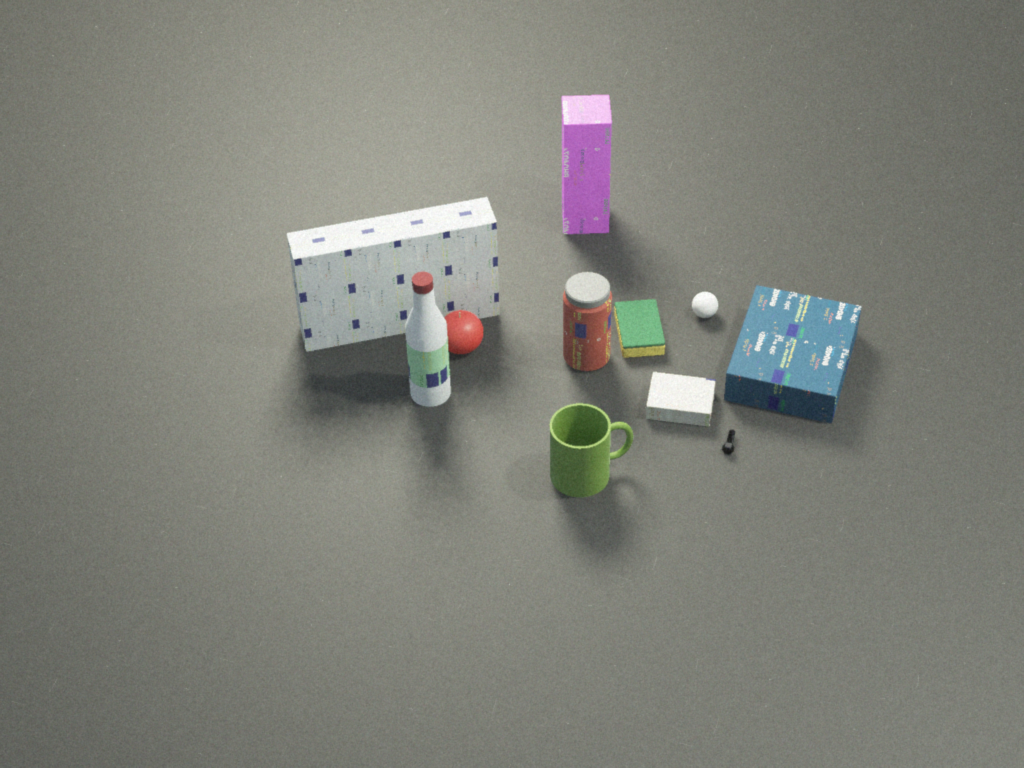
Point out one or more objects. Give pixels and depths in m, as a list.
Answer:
- ball (705, 305): 2.833 m
- box (680, 399): 2.701 m

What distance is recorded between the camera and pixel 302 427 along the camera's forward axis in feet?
8.911

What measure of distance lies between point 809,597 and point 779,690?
160 mm

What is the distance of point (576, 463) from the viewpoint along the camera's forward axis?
2.560 meters

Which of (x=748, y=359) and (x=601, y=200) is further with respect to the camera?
(x=601, y=200)

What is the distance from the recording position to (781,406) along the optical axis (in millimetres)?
2708

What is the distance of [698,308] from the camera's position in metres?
2.838

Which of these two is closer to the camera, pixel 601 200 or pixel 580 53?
pixel 601 200

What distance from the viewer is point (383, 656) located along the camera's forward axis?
242.5 cm

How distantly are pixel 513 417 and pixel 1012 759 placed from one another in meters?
0.863

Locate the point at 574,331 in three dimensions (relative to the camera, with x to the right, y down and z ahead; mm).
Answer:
(93, -78, 2727)

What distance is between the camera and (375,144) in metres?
3.180

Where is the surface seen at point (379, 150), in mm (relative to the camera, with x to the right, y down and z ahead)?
(-228, -403, 3168)

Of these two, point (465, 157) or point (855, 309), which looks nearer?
point (855, 309)

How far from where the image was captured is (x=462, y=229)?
2.731 m

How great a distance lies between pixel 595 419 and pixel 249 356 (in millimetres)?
573

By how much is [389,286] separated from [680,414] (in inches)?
18.88

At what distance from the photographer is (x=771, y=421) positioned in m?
2.706
